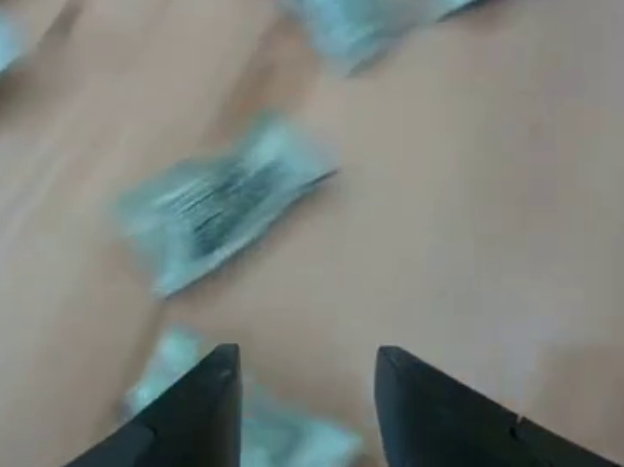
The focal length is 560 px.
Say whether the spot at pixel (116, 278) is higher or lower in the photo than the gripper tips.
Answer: In the photo, the spot at pixel (116, 278) appears higher than the gripper tips.
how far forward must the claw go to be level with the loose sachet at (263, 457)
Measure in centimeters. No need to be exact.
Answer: 2 centimeters.
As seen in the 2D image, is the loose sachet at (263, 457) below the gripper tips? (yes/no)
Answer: Yes.
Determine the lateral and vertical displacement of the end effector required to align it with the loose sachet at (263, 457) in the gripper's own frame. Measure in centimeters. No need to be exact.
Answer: Left by 1 centimeter, then down by 4 centimeters.
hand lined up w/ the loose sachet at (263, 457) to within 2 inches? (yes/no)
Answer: Yes.
